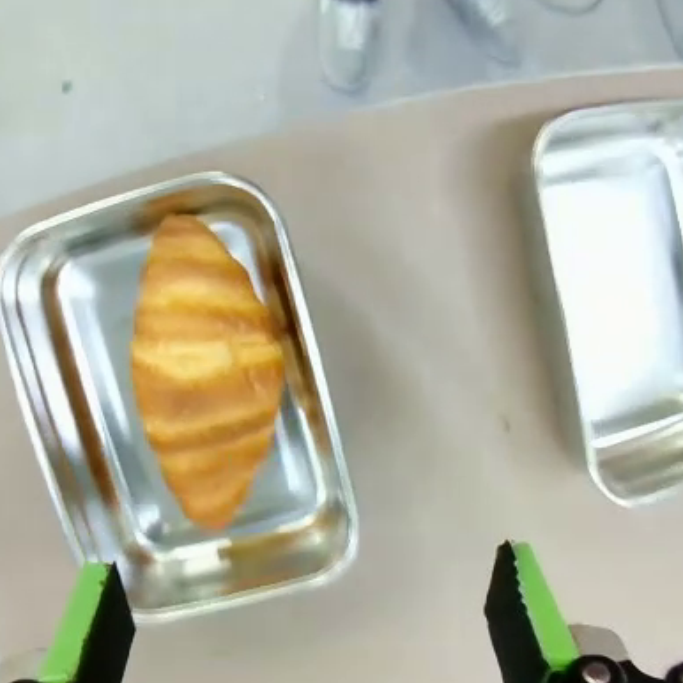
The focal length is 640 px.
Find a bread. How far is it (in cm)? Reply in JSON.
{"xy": [206, 367], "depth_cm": 26.9}
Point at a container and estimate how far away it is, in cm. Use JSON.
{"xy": [34, 377], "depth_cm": 27.6}
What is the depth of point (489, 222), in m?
0.295
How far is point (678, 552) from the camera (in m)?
0.329
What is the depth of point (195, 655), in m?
0.349
